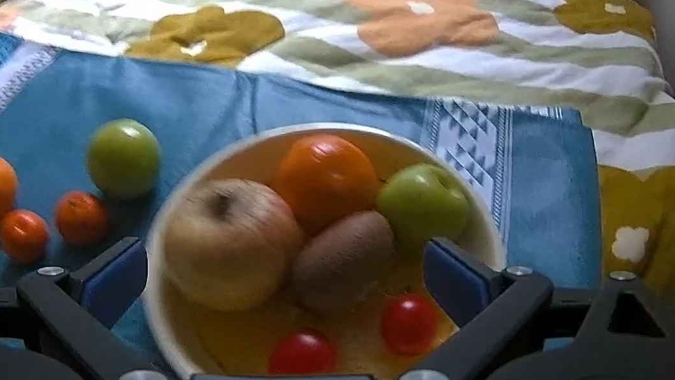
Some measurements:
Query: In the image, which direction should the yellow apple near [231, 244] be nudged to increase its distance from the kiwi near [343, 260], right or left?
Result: left
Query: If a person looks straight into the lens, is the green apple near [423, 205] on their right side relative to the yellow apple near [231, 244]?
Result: no
